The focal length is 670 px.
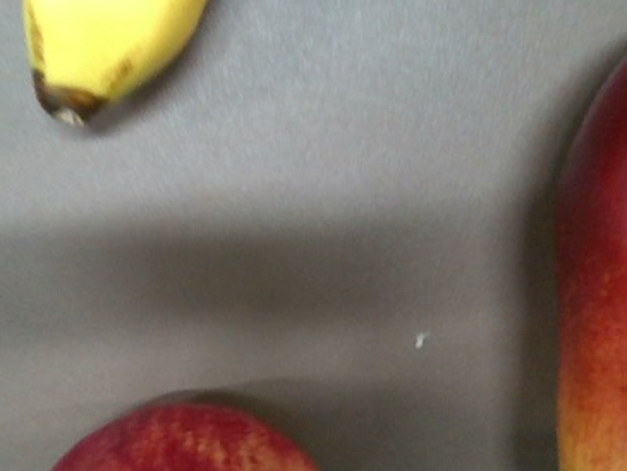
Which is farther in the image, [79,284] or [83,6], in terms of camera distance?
[79,284]

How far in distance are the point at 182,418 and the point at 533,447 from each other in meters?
0.097

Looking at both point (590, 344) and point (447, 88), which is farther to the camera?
point (447, 88)

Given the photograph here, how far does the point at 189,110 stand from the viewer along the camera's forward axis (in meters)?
0.156

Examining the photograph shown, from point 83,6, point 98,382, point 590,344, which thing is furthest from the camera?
point 98,382

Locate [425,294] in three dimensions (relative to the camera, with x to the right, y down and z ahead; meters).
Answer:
(0.027, 0.015, 0.168)

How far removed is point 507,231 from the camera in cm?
16.8

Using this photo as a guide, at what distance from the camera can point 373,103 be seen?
0.160 metres

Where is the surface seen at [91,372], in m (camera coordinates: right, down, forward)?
(-0.056, 0.034, 0.161)

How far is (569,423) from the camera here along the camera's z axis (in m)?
0.150

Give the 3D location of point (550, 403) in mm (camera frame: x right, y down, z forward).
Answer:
(61, 44, 176)

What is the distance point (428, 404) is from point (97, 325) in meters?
0.087

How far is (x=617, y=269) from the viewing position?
5.21 inches

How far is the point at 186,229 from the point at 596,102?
0.307 ft

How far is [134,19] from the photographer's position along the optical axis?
0.123m

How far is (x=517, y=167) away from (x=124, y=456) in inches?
4.40

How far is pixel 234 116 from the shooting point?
0.515ft

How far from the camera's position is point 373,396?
0.170 metres

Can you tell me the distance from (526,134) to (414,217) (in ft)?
0.106

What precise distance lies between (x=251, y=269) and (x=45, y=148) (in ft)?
0.185

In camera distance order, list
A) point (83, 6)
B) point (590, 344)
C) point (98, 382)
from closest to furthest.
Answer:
point (83, 6) < point (590, 344) < point (98, 382)

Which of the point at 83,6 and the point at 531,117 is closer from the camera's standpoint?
the point at 83,6

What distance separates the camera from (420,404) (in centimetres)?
17.2
